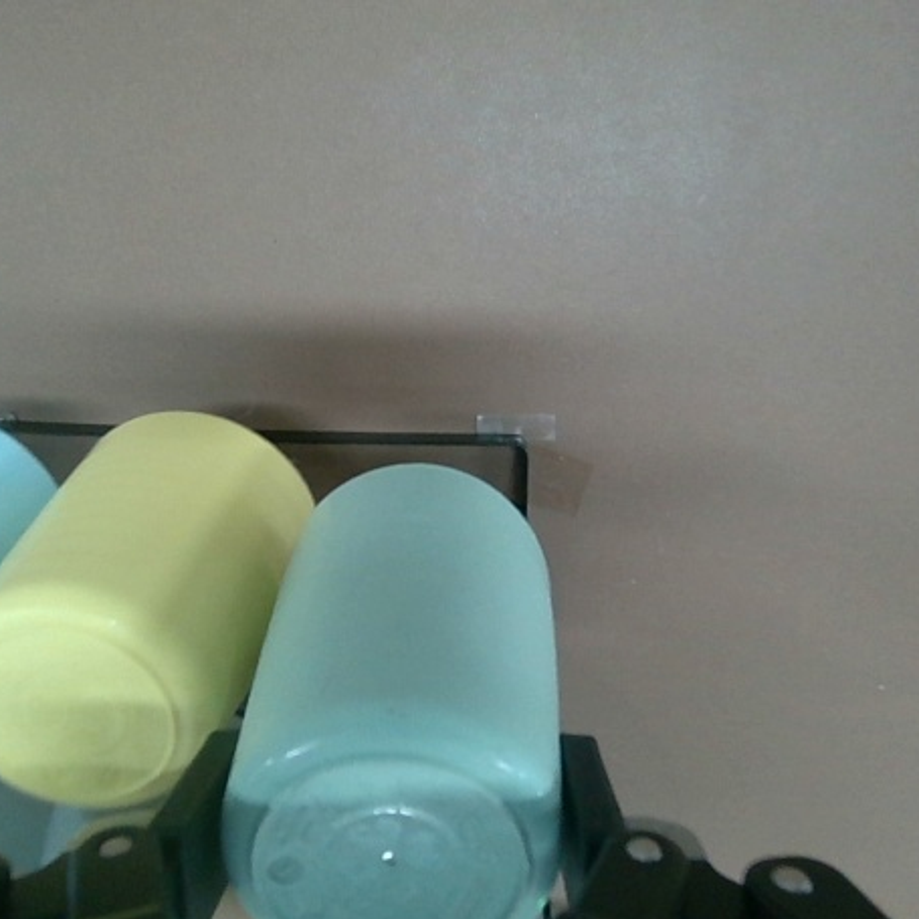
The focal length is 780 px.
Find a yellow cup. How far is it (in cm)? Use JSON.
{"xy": [106, 647], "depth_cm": 15.1}
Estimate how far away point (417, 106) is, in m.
0.27
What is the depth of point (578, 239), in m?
0.28
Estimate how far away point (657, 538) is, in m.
0.32
